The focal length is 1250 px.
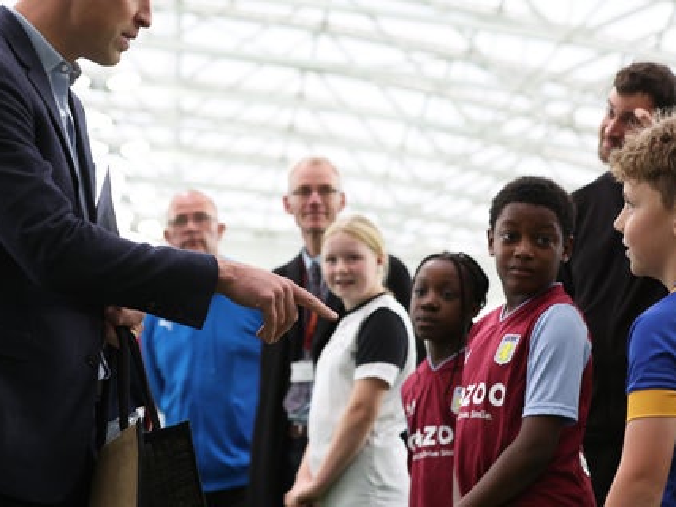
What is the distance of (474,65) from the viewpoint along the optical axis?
18829 millimetres

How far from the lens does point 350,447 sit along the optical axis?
3991mm

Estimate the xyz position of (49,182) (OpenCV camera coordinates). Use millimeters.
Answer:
(-451, -110, 1952)

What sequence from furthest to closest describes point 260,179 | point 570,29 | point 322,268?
point 260,179 > point 570,29 > point 322,268

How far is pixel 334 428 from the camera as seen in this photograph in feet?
13.5

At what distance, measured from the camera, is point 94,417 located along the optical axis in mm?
2032

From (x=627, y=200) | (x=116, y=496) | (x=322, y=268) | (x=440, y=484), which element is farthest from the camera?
(x=322, y=268)

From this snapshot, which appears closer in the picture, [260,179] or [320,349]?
[320,349]

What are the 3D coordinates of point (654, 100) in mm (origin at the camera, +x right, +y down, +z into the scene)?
(868, -419, 3443)

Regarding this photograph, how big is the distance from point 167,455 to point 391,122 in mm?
20578

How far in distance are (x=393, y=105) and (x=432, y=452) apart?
17378mm

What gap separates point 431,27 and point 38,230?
53.6ft

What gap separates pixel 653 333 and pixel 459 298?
1.63 meters

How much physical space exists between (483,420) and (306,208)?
2144 millimetres

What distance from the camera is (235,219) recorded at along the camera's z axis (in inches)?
1163

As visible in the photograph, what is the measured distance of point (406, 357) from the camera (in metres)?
4.21

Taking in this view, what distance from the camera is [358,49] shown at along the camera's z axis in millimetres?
19304

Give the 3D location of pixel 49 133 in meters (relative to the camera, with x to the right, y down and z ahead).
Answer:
(-0.48, -0.20, 2.06)

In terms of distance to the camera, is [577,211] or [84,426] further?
[577,211]

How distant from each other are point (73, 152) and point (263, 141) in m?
22.5

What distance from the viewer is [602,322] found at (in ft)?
10.6

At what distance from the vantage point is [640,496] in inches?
82.3

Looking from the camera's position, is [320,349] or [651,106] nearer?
[651,106]
